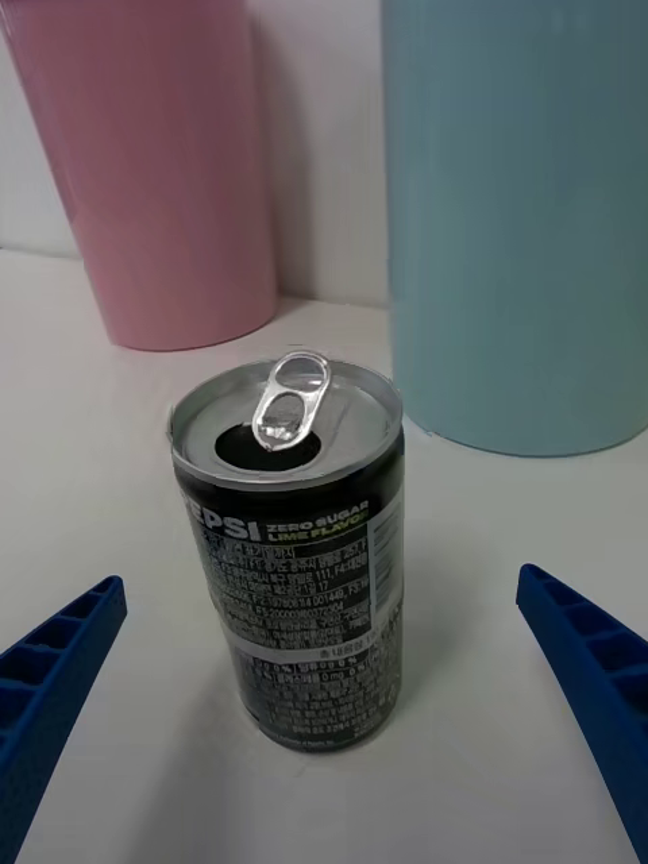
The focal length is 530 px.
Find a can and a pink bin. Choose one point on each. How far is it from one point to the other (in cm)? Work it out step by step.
Can: at (289, 567), depth ≈ 11.0 cm
Pink bin: at (155, 162), depth ≈ 33.7 cm
Offset in the image plane ≈ 22.5 cm
Depth offset = 33.7 - 11.0 = 22.7 cm
Distance = sqrt(offset in the image plane^2 + depth offset^2) = sqrt(22.5^2 + 22.7^2) = 32.0 cm
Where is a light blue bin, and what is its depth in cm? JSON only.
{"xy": [521, 216], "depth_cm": 20.4}
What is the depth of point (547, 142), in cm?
18.8
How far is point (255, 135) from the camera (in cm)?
38.0
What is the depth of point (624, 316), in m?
0.22
